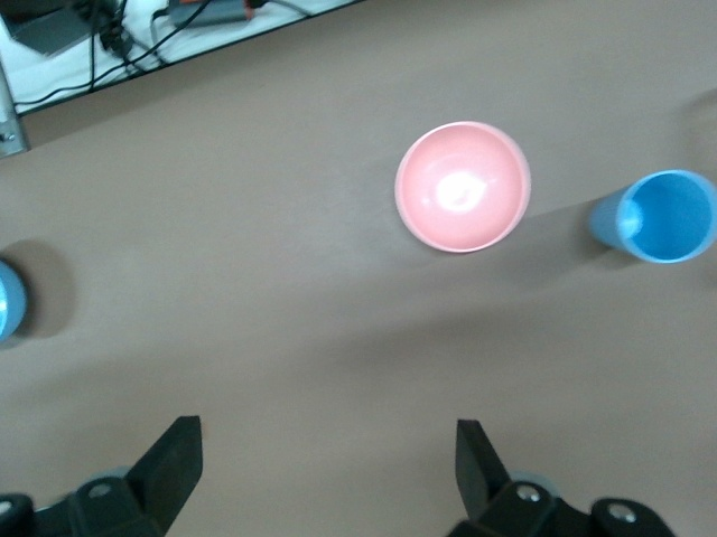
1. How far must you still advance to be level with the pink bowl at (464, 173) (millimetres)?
I'd say 348 mm.
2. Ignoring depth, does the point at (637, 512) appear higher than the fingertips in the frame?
No.
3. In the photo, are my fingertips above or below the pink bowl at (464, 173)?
The fingertips appear below the pink bowl at (464, 173) in the photo.
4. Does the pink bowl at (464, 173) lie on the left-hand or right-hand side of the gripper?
Easy: right.
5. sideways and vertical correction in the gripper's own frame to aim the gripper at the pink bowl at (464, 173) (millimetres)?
Go 132 mm right and 131 mm up.
